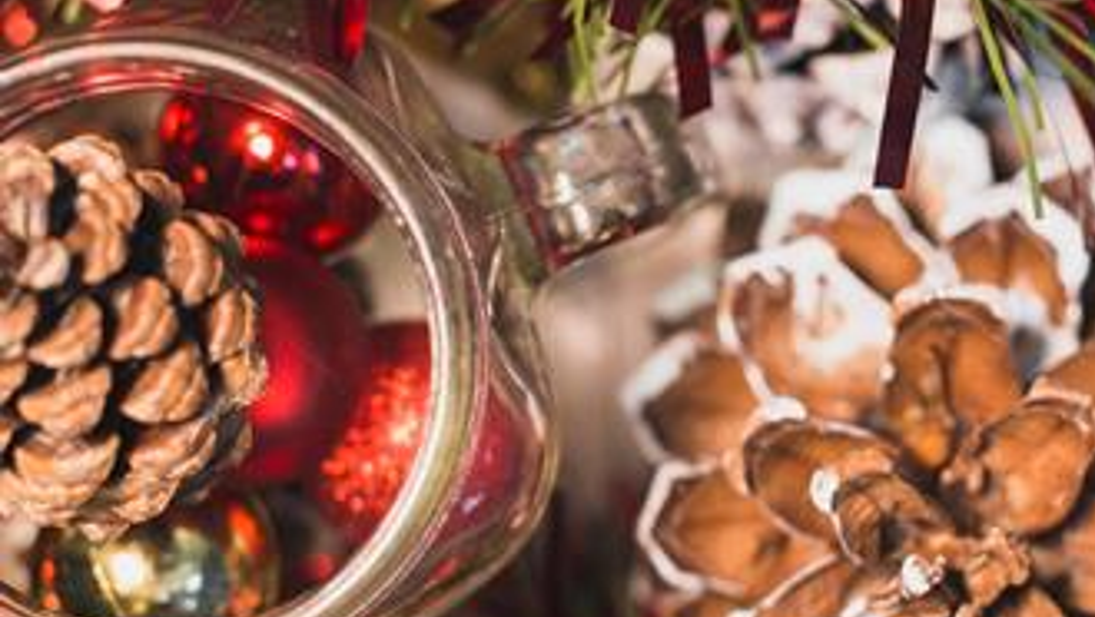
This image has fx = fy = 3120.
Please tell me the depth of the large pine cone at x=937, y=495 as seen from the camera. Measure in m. 0.369
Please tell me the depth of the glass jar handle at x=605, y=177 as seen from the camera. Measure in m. 0.369
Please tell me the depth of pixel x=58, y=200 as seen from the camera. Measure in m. 0.324
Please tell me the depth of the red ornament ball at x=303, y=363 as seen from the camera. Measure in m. 0.358
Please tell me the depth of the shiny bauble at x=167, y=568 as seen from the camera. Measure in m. 0.362
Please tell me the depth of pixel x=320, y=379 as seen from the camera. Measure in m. 0.360
